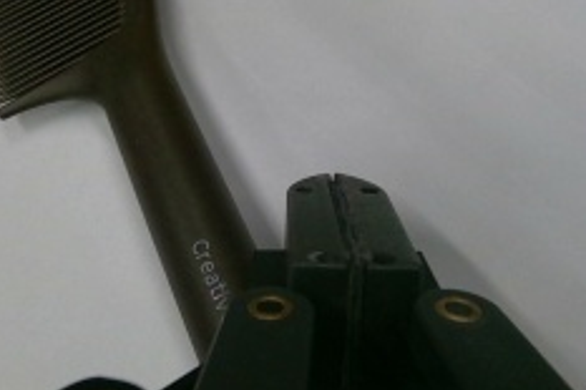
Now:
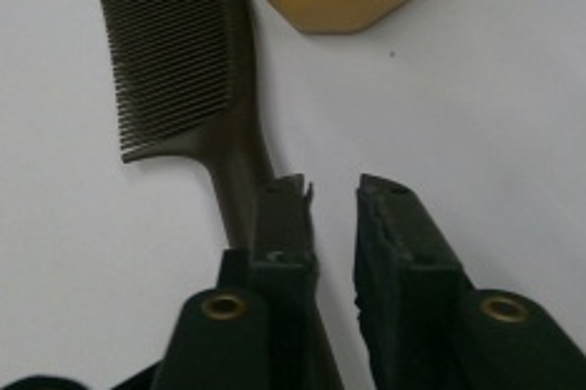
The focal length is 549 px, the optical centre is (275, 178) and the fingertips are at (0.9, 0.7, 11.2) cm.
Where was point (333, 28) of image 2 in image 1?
out of view
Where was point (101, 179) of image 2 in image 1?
out of view
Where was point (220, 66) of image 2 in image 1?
out of view
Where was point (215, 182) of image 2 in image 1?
[112, 121]
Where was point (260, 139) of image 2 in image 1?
[165, 66]
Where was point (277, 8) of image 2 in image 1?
out of view
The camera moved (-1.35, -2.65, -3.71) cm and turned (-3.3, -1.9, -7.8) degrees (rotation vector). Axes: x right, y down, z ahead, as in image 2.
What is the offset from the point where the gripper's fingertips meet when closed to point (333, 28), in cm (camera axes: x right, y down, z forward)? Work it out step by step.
Same point in image 1: out of view, so can't triangulate
Estimated depth ~ 18.6 cm
Right of the camera = (x - centre x) * depth / focal length = (333 - 275) * 18.6 / 549 = 2.0 cm
Down from the camera = (y - centre y) * depth / focal length = (28 - 178) * 18.6 / 549 = -5.1 cm
Offset = (right, down, depth) - fingertips = (2.0, -5.1, 18.6) - (0.9, 0.7, 11.2) = (1.1, -5.8, 7.4) cm
If I closed now, would that point be between the fingertips? no
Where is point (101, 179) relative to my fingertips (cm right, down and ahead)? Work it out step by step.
Same point in image 1: out of view, so can't triangulate
Estimated depth ~ 17.8 cm
Right of the camera = (x - centre x) * depth / focal length = (101 - 275) * 17.8 / 549 = -5.6 cm
Down from the camera = (y - centre y) * depth / focal length = (179 - 178) * 17.8 / 549 = 0.0 cm
Offset = (right, down, depth) - fingertips = (-5.6, 0.0, 17.8) - (0.9, 0.7, 11.2) = (-6.5, -0.7, 6.6) cm
If I closed now, would that point be between the fingertips? no
